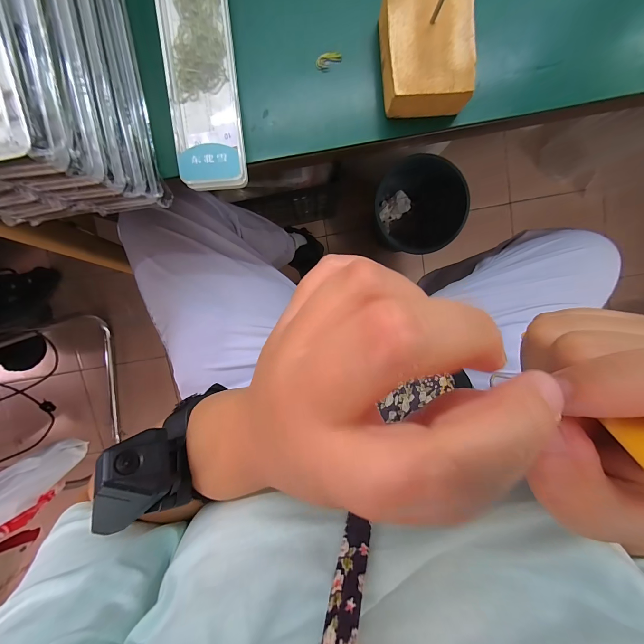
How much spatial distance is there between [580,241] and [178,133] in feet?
1.709

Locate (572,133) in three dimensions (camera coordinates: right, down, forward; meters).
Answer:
(0.744, -0.562, 0.836)

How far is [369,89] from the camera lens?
10.17 inches

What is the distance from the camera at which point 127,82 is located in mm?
235

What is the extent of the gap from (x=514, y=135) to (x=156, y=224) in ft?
3.634

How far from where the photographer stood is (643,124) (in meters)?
0.761

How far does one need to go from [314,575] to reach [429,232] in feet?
2.768

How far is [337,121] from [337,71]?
0.042 meters

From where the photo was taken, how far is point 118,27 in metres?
0.233

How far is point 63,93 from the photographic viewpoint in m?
0.177

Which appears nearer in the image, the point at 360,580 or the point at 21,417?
the point at 360,580

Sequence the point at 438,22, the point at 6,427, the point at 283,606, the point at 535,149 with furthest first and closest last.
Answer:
the point at 6,427, the point at 535,149, the point at 438,22, the point at 283,606

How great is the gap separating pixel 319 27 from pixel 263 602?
0.409 metres

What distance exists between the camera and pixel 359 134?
0.863ft

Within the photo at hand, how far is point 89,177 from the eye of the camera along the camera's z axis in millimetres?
193

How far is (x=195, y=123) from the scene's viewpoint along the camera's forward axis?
0.835ft

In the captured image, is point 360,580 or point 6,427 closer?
point 360,580

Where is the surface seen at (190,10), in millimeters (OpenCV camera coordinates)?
(-113, -268, 242)

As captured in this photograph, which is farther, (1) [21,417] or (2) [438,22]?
(1) [21,417]

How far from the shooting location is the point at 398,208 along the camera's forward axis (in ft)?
2.870

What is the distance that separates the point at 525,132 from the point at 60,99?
1173 millimetres

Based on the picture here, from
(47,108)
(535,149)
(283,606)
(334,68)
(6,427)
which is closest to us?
(283,606)

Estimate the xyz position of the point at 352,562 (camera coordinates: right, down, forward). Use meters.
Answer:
(0.014, 0.110, 0.128)
